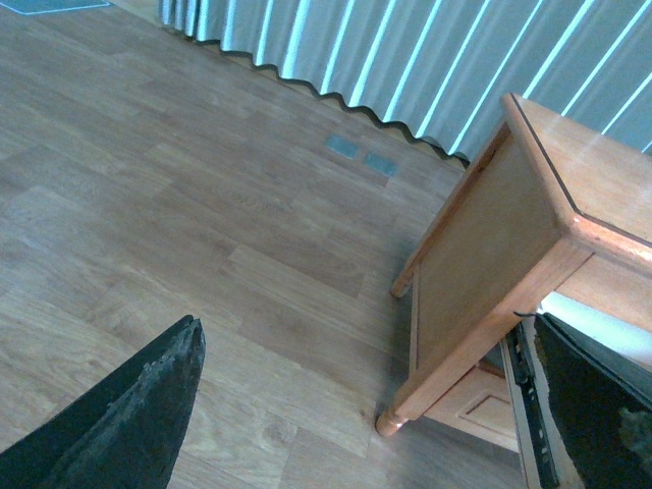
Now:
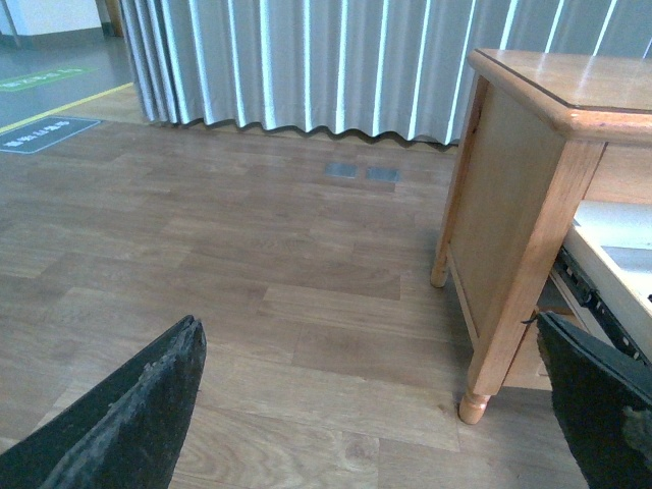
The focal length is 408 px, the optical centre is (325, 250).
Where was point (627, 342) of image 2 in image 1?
[543, 436]
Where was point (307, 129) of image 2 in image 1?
[321, 92]
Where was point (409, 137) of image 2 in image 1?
[417, 134]
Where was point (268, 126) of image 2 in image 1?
[284, 74]
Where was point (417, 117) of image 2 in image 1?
[431, 118]
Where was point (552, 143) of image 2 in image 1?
[548, 230]
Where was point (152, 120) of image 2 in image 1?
[166, 24]
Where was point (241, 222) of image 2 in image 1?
[228, 170]
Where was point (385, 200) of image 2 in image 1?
[374, 192]
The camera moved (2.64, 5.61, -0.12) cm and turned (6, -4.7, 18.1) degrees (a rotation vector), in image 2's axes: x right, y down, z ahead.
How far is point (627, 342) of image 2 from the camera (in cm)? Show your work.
Same point in image 1: (543, 436)
Lens distortion: small
Corrected for the turn = (543, 436) rotated by (-6, 4.7, -18.1) degrees = (660, 409)
Shift in y = 409 - 342 = 67 px
Pixels from centre = 409 - 250 = 159 px
Depth = (focal length × move down - pixels from centre × move ahead) / shift = (408 × 5.61 - 159 × (-0.12)) / 67 = (2288.88 - (-19.08)) / 67 = 2307.96 / 67 = 34.4 cm
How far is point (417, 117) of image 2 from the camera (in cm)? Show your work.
Same point in image 1: (431, 118)
Lens distortion: small
Corrected for the turn = (431, 118) rotated by (-6, 4.7, -18.1) degrees = (423, 130)
Shift in y = 130 - 117 = 13 px
Pixels from centre = 130 - 250 = -120 px
Depth = (focal length × move down - pixels from centre × move ahead) / shift = (408 × 5.61 - (-120) × (-0.12)) / 13 = (2288.88 - 14.4) / 13 = 2274.48 / 13 = 175.0 cm
